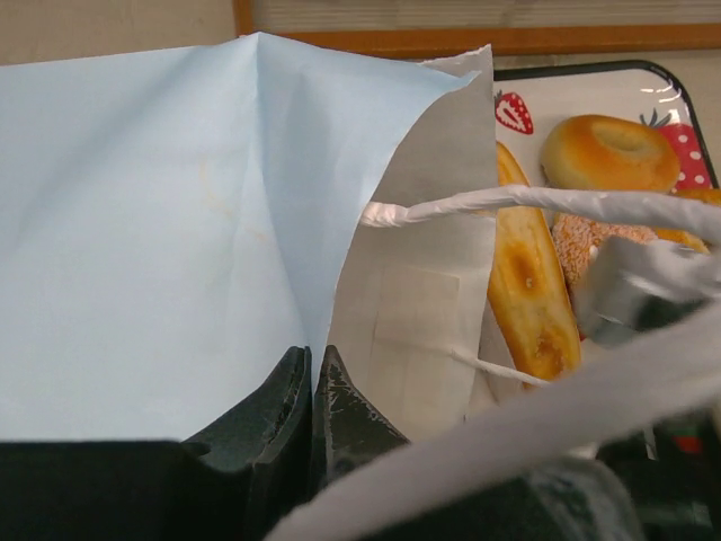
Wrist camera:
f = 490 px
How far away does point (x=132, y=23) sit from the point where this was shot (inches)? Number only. 14.1
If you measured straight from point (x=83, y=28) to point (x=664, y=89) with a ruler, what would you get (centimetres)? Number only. 47.3
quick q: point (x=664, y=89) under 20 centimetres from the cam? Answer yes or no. No.
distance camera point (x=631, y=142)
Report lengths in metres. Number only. 0.359
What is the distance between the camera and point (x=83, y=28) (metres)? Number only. 0.349
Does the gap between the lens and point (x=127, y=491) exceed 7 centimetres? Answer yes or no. No.
